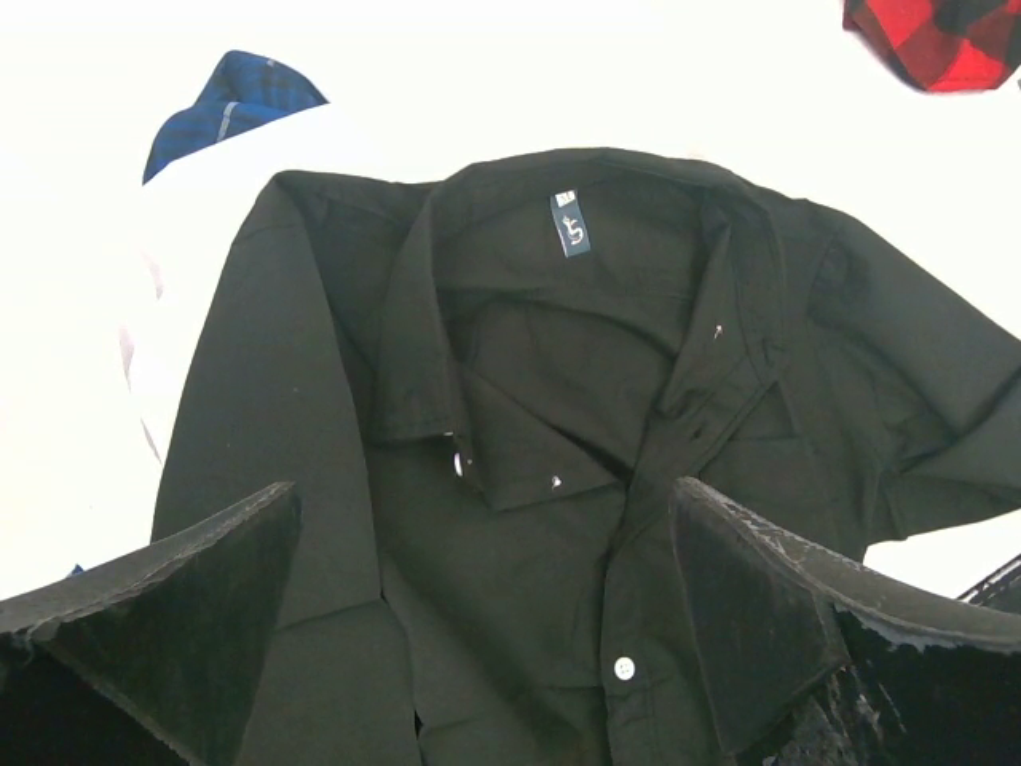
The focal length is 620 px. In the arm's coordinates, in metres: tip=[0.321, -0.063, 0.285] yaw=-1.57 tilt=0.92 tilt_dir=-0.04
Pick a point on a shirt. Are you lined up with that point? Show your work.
Shirt: at (484, 394)
Going straight down, the gripper lands at: (477, 468)
Error right in the image ≈ 0.004 m
Error up in the image ≈ 0.037 m
Image right, in the arm's axes = (cos(yaw), sin(yaw)) = (cos(-1.57), sin(-1.57)) = (0.001, -1.000)
Image up, in the arm's axes = (-sin(yaw), cos(yaw)) = (1.000, 0.001)
Move = error right · image right + error up · image up = 0.004 · (0.001, -1.000) + 0.037 · (1.000, 0.001) = (0.037, -0.004) m
Target = tip + move = (0.321, -0.063) + (0.037, -0.004) = (0.358, -0.067) m
Distance to move = √(0.037² + (-0.004)²) = 0.037 m
Lined up (within 0.02 m)? 0.037 ≥ 0.02, so no
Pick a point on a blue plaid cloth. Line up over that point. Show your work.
Blue plaid cloth: at (249, 91)
Going straight down, the gripper lands at: (477, 468)
Error right in the image ≈ -0.139 m
Error up in the image ≈ 0.222 m
Image right, in the arm's axes = (cos(yaw), sin(yaw)) = (cos(-1.57), sin(-1.57)) = (0.001, -1.000)
Image up, in the arm's axes = (-sin(yaw), cos(yaw)) = (1.000, 0.001)
Move = error right · image right + error up · image up = -0.139 · (0.001, -1.000) + 0.222 · (1.000, 0.001) = (0.222, 0.139) m
Target = tip + move = (0.321, -0.063) + (0.222, 0.139) = (0.543, 0.076) m
Distance to move = √(0.222² + 0.139²) = 0.262 m
Lined up to begin with (within 0.02 m)? 0.262 ≥ 0.02, so no
